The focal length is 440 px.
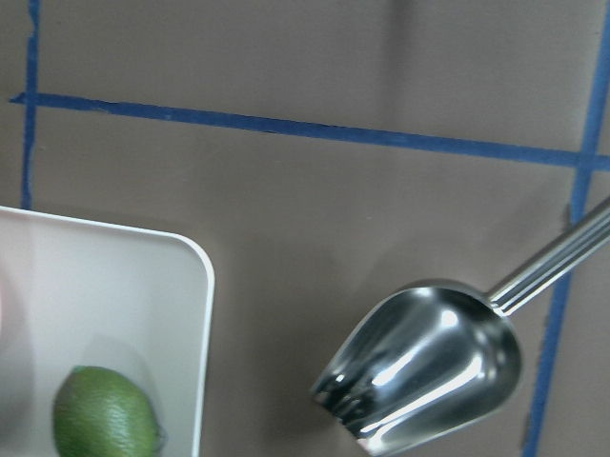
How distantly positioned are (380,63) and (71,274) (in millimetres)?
284

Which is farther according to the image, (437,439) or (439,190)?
(437,439)

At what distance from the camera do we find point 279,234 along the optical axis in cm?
32.3

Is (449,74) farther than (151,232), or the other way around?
(151,232)

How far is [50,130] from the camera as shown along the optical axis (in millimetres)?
342

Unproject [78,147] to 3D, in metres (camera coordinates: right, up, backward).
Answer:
(-0.176, 0.062, -0.340)

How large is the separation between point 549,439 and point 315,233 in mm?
221

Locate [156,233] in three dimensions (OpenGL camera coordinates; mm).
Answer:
(-112, -5, -332)

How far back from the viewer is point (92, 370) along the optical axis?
1.061 ft

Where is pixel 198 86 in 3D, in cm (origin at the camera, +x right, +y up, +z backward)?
(-7.8, 10.2, -32.0)

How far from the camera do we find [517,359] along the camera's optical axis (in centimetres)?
26.7

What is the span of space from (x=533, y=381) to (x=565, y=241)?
11.8 cm

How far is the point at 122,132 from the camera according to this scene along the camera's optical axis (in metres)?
0.333

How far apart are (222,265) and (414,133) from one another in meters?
0.168

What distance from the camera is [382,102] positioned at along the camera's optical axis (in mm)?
302

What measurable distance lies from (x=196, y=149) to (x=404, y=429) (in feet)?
0.809

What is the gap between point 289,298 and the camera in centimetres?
32.8

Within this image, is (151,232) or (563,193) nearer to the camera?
(563,193)

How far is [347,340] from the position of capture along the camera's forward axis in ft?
0.964

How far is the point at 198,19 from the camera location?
0.314 metres

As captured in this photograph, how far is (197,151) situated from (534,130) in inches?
9.17
